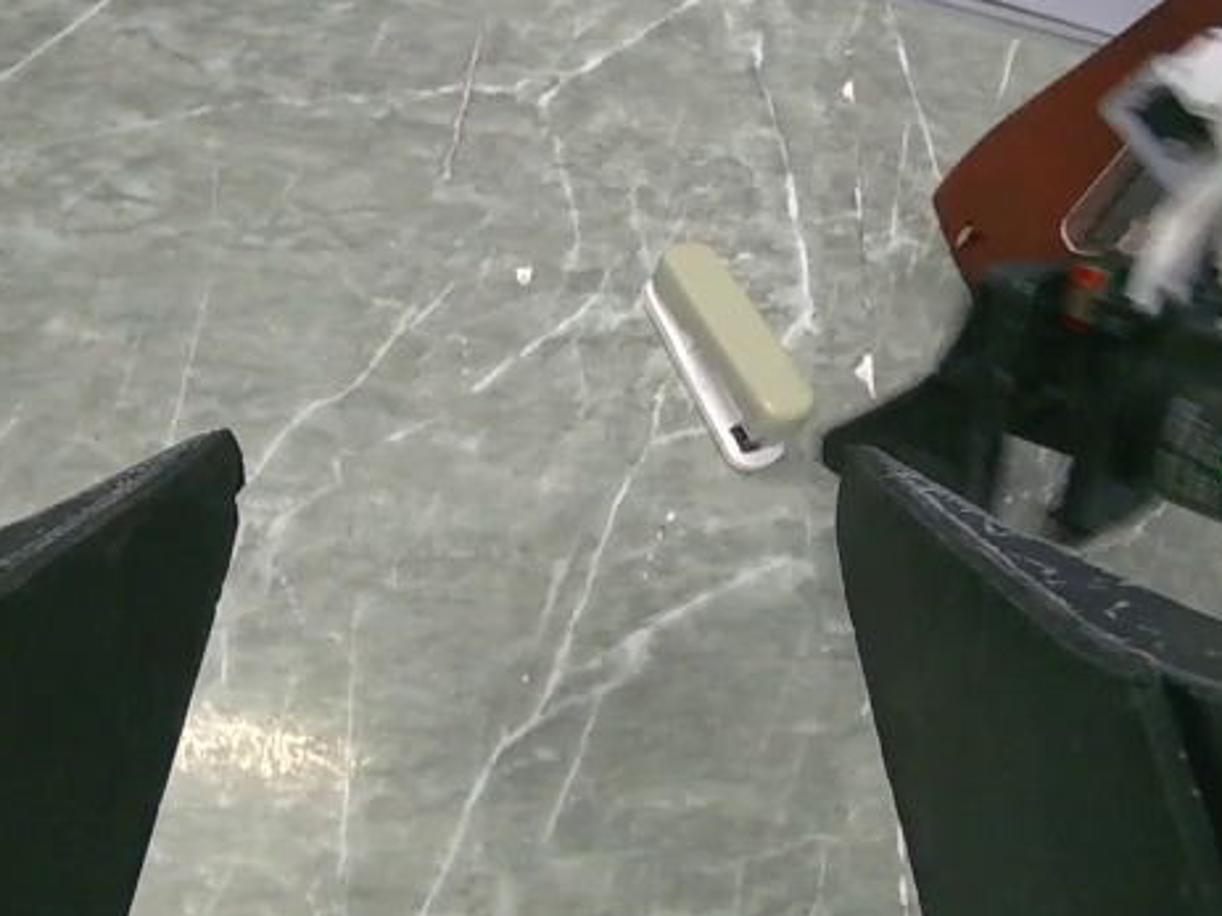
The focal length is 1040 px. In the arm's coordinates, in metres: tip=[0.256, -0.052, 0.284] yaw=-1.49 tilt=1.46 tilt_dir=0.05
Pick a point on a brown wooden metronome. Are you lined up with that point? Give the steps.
Brown wooden metronome: at (1046, 191)
Where the gripper would land if it went straight down: (373, 783)
Offset right in the picture: about 0.287 m
Offset up in the picture: about 0.274 m
Picture right, in the arm's axes = (cos(yaw), sin(yaw)) = (cos(-1.49), sin(-1.49)) = (0.081, -0.997)
Picture up, in the arm's axes = (-sin(yaw), cos(yaw)) = (0.997, 0.081)
Move = offset right * picture right + offset up * picture up = 0.287 * (0.081, -0.997) + 0.274 * (0.997, 0.081) = (0.296, -0.264) m
Goal = tip + move = (0.256, -0.052) + (0.296, -0.264) = (0.552, -0.316) m
Length of the move = sqrt(0.296^2 + (-0.264)^2) = 0.397 m
Lined up (within 0.02 m)? 0.397 >= 0.02, so no
